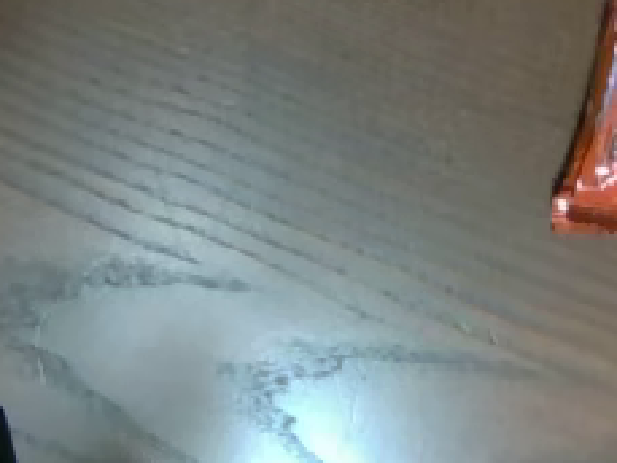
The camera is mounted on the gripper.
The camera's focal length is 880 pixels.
### For the log: distance between the surface at column 125, row 294 and the surface at column 432, row 402 (cm)? Just the number.
11.0

### What distance is the surface at column 453, row 316 from the camera at (cm)? Just the number.
29.9

### Can you estimate how far the surface at column 176, row 63 is from the surface at column 513, row 289 (cm)? Just the number.
13.4

### The surface at column 432, row 402 is how far from the camera (cm)? Just the number.
30.8

### how far away is the surface at column 176, row 63 from the camera in this shot
Report lengths in cm. Just the number.
28.0

### What's the depth to the surface at column 125, row 294 (cm)? Just the number.
30.3

